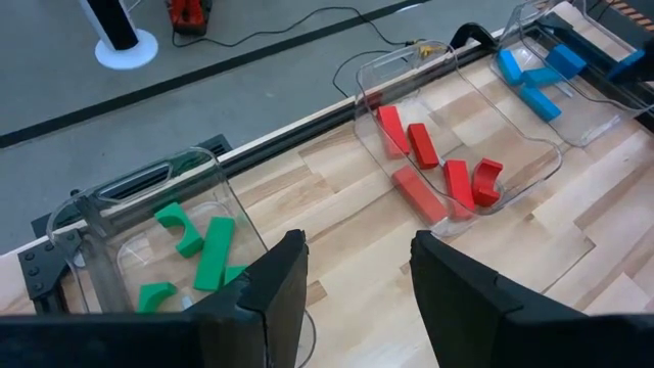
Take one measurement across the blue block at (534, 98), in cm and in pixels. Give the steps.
Actual size ≈ 7.3 cm
Endpoints: (523, 88), (554, 117)
Apparent size = √((554 - 523)² + (117 - 88)²) = 42 px
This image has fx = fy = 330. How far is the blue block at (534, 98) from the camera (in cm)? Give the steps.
Distance = focal length · actual size / apparent size = 330 · 7.3 / 42 = 57.4 cm
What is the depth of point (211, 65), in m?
1.71
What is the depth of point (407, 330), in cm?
39.4
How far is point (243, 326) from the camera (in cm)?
4.9
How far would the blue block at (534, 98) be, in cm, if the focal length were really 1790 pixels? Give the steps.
Distance = focal length · actual size / apparent size = 1790 · 7.3 / 42 = 311.1 cm
